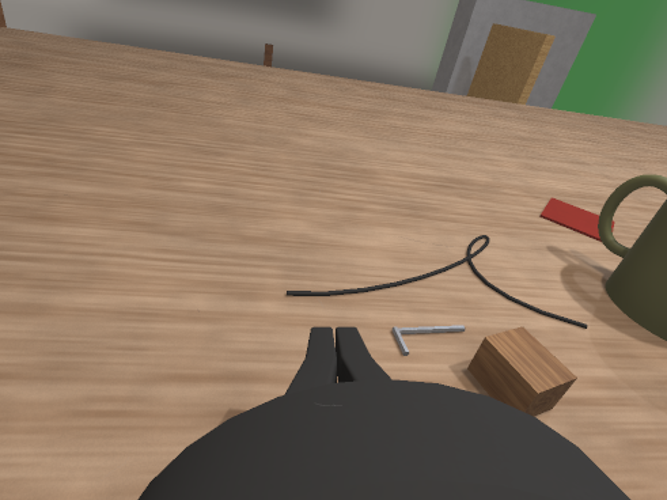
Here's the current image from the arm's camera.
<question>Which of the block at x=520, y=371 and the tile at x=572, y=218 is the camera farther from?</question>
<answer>The tile.</answer>
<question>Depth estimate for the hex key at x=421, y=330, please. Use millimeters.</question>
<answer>About 253 mm.</answer>
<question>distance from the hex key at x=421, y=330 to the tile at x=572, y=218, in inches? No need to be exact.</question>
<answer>About 12 in.</answer>
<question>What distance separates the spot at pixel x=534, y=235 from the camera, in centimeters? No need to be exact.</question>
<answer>About 40 cm.</answer>
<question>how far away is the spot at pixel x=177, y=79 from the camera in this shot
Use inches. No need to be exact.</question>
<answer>About 25 in.</answer>
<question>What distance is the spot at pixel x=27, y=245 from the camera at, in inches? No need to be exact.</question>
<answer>About 10 in.</answer>
